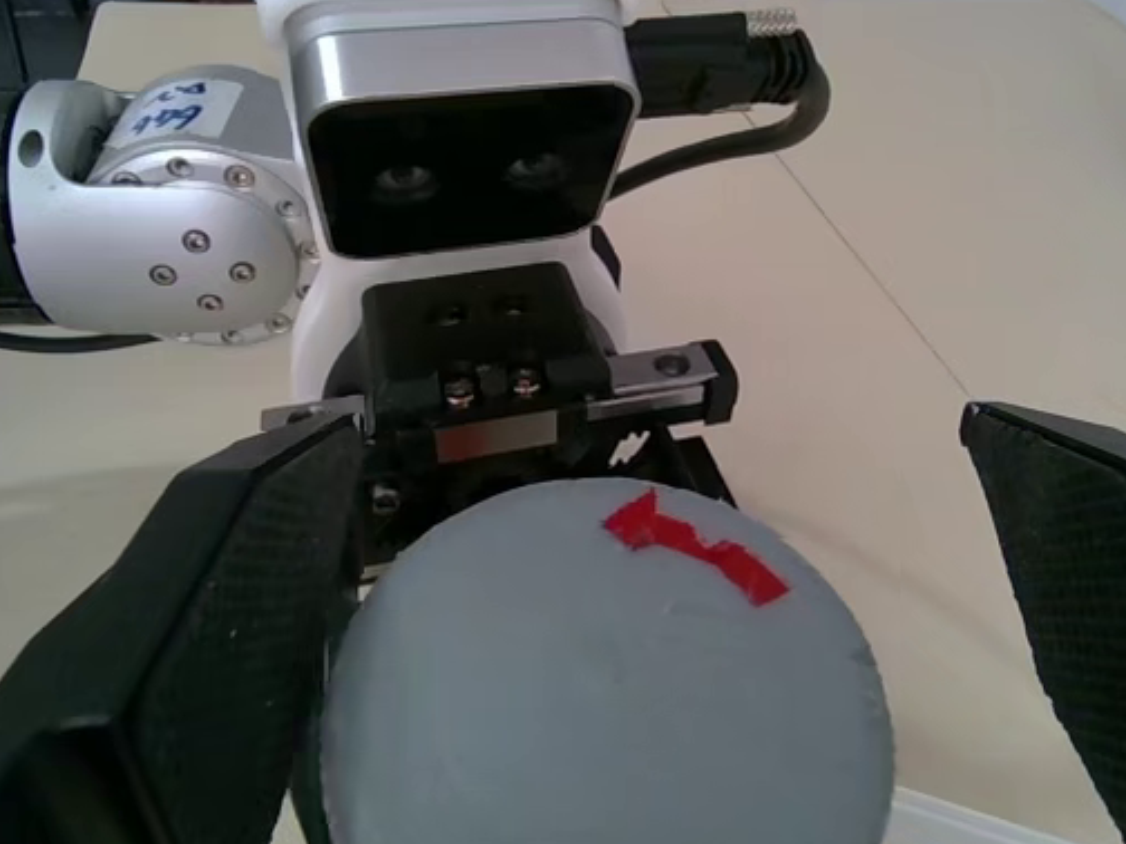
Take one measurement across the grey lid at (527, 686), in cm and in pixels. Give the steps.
True span ≈ 4.8 cm
Edges: (331, 686), (881, 686)
Span in pixels = 881 - 331 = 550 px
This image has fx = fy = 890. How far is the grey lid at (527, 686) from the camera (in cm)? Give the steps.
Distance = focal length × true span / span in pixels = 890 × 4.8 / 550 = 7.8 cm
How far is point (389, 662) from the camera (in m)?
0.076
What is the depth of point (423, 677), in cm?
7.5
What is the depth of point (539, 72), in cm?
10.2
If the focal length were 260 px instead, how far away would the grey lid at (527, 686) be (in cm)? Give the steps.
Distance = focal length × true span / span in pixels = 260 × 4.8 / 550 = 2.3 cm
